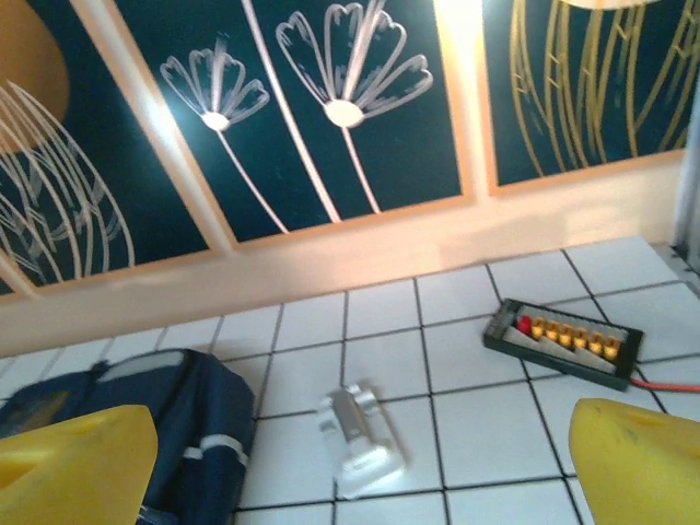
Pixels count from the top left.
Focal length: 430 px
The spot at pixel (126, 231) sits 60 centimetres from the camera.
The spot at pixel (35, 174) sits 55 centimetres from the camera.
Relative to the camera, the spot at pixel (96, 345) sits at a depth of 70 centimetres.
From the viewpoint of this photo, the spot at pixel (657, 118) is 47 centimetres away.
The estimated depth of the spot at pixel (361, 388) from the camera is 49 centimetres.
Measured from the camera, the spot at pixel (98, 73) is 47 centimetres away.
The distance from the camera to the spot at pixel (118, 389) is 47 centimetres.
